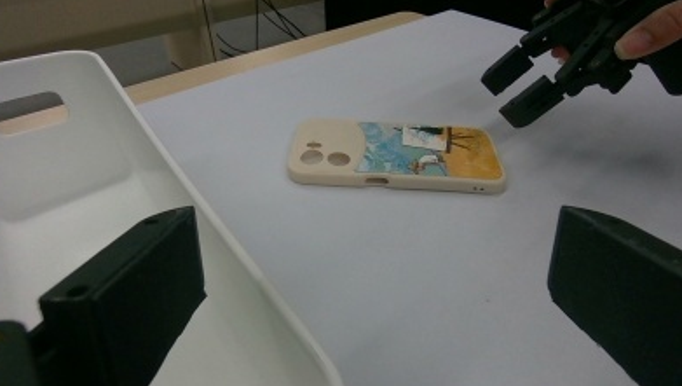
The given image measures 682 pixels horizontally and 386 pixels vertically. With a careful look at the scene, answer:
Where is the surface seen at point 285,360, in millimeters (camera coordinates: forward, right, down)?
(128, -19, 57)

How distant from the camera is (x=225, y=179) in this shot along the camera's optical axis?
296 mm

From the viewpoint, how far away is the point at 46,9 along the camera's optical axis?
1.256 metres

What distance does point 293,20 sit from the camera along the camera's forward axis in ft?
7.899

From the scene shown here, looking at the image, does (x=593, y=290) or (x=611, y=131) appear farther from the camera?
(x=611, y=131)

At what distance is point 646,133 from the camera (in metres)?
0.360

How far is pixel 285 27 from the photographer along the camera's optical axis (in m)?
2.032

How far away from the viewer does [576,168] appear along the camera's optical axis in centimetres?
31.6

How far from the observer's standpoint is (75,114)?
256mm

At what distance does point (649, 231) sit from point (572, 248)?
0.797 ft

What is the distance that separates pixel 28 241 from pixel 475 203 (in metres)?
0.304

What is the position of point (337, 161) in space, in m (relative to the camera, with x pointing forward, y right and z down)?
(0.304, -0.003, -0.025)

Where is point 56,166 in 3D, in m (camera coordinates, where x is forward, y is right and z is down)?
(0.262, -0.197, -0.018)

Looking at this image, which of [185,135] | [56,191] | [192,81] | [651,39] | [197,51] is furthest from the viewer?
[197,51]

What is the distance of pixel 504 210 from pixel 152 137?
235mm

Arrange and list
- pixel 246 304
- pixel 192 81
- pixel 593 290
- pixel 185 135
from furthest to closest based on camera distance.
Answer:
pixel 192 81 > pixel 185 135 > pixel 246 304 > pixel 593 290

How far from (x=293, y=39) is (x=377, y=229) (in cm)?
212.5

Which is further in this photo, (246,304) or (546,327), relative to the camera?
(546,327)

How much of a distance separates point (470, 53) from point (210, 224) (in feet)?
1.534

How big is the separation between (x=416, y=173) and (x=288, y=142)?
4.70 inches

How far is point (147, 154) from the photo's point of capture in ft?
0.640

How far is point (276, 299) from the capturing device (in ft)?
0.352

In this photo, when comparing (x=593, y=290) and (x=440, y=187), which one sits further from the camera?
(x=440, y=187)
